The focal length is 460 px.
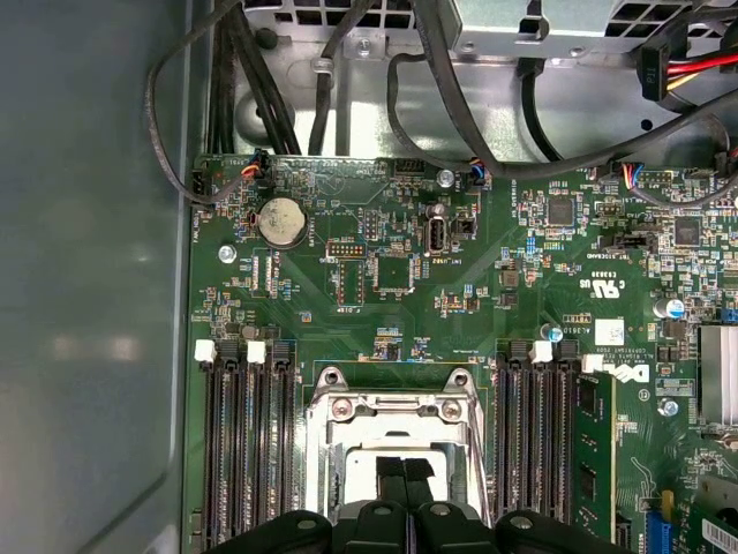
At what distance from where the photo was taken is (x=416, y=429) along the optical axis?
19.0 centimetres

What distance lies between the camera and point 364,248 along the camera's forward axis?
0.199 metres

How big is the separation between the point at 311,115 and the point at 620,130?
14.9cm

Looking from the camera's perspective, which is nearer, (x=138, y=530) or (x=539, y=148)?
(x=138, y=530)

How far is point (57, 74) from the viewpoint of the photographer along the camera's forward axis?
113 mm

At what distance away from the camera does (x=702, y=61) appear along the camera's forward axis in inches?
6.32

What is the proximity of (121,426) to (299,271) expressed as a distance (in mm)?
88

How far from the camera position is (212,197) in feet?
0.604

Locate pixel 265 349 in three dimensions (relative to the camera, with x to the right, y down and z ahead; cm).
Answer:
(-4.0, 2.6, 18.2)

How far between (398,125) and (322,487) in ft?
0.547

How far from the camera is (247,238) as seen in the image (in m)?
0.198

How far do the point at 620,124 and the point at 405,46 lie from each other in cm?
11.0

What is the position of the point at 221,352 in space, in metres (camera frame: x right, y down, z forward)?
(-0.057, 0.027, 0.178)

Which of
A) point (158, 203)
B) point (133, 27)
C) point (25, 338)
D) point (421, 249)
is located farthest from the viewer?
point (421, 249)

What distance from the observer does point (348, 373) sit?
7.77 inches

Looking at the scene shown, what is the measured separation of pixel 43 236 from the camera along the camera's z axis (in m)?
0.109

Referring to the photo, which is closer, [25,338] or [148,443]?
[25,338]

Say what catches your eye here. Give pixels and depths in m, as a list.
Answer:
- grey case wall (93,290): 0.131 m
- cpu cover (398,406): 0.193 m
